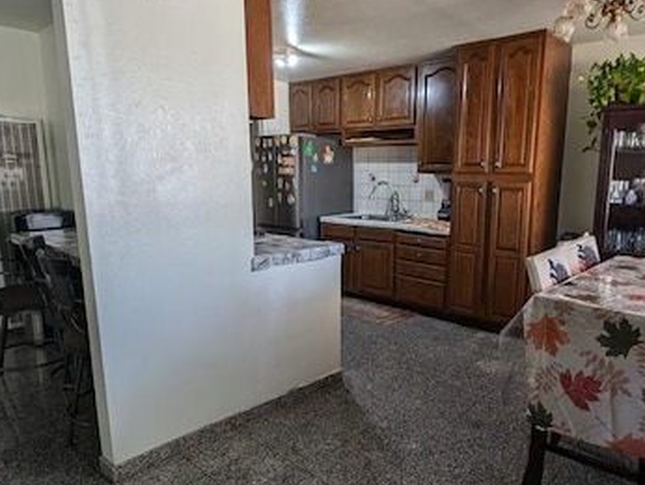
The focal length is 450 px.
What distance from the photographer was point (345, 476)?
6.31 ft

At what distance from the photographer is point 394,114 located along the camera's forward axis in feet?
14.1

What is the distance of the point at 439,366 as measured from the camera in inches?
117

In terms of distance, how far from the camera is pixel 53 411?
2671 millimetres

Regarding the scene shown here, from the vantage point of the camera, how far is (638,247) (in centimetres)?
294

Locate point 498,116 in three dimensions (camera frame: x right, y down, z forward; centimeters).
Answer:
(138, -96, 334)

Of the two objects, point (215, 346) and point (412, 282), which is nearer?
point (215, 346)

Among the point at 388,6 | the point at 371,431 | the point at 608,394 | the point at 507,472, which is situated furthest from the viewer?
the point at 388,6

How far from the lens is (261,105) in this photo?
2501 millimetres

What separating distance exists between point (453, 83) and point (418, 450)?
301 centimetres

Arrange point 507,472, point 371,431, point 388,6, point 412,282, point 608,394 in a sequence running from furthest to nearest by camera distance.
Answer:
1. point 412,282
2. point 388,6
3. point 371,431
4. point 507,472
5. point 608,394

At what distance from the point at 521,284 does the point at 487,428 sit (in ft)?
4.86

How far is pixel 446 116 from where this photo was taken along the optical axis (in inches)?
153

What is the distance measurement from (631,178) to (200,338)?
119 inches

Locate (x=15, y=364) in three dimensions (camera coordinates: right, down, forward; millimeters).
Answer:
(-2008, 835, 3407)

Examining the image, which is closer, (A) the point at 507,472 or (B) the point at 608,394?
(B) the point at 608,394

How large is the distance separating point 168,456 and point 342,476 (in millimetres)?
802

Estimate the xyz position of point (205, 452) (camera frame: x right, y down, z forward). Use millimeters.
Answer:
(-513, 980, 2191)

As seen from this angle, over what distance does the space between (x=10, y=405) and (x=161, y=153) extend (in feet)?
5.86

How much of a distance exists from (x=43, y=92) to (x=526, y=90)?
3.81 m

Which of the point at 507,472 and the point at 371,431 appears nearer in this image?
the point at 507,472

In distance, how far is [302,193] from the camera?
15.7 feet

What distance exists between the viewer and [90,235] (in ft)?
6.18
